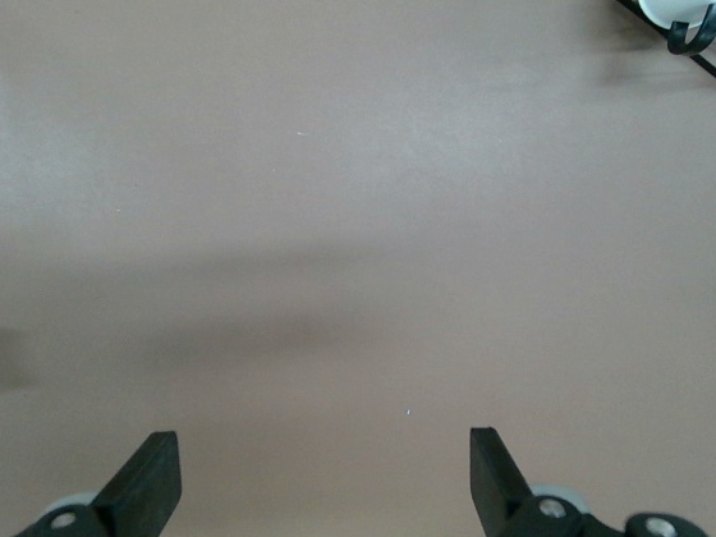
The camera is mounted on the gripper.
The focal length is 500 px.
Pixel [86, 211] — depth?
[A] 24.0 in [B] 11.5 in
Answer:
A
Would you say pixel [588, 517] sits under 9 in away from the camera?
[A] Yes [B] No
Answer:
A
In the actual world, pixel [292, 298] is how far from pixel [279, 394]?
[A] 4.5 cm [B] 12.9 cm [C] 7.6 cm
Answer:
B
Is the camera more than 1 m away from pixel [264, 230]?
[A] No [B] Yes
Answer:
A
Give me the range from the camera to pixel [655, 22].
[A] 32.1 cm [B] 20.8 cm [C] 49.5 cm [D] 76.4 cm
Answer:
C
